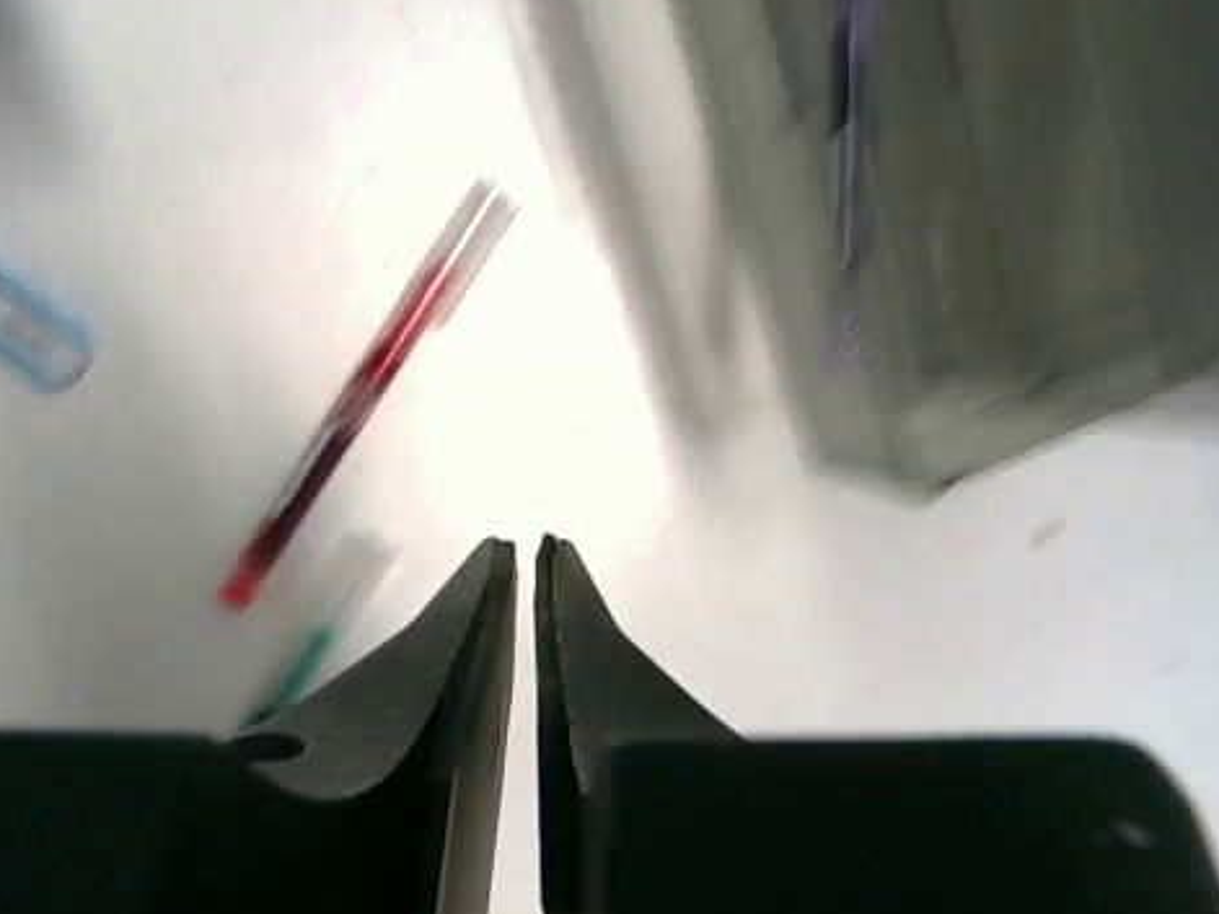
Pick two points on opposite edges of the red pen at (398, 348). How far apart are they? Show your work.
Physical span ~ 14.2 cm
Endpoints: (234, 607), (498, 192)
Span in the image = sqrt((498 - 234)**2 + (607 - 192)**2) = 492 px
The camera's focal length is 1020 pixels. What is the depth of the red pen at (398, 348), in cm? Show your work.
Depth = focal length * physical span / span in the image = 1020 * 14.2 / 492 = 29.4 cm
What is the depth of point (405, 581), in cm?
30.1
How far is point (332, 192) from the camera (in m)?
0.288
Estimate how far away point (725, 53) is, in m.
0.310
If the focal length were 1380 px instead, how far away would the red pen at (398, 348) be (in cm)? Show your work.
Depth = focal length * physical span / span in the image = 1380 * 14.2 / 492 = 39.8 cm
